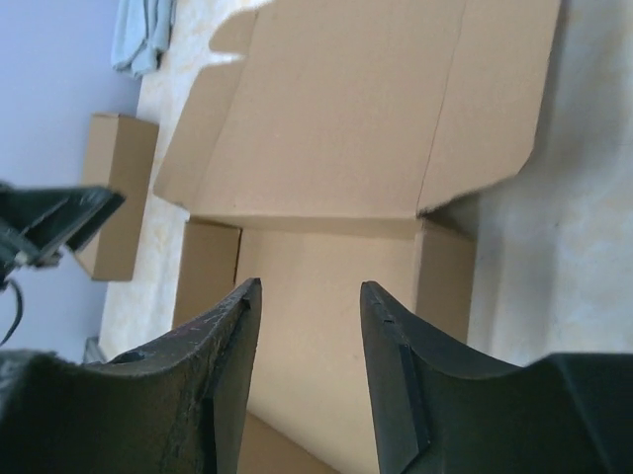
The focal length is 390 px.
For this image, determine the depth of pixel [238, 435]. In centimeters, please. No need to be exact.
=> Approx. 11 centimeters
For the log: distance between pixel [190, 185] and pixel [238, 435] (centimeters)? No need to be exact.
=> Approx. 30 centimeters
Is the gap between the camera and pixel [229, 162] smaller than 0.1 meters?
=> No
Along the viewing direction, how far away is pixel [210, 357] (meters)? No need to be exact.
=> Approx. 0.08 meters
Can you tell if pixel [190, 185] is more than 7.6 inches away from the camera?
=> Yes
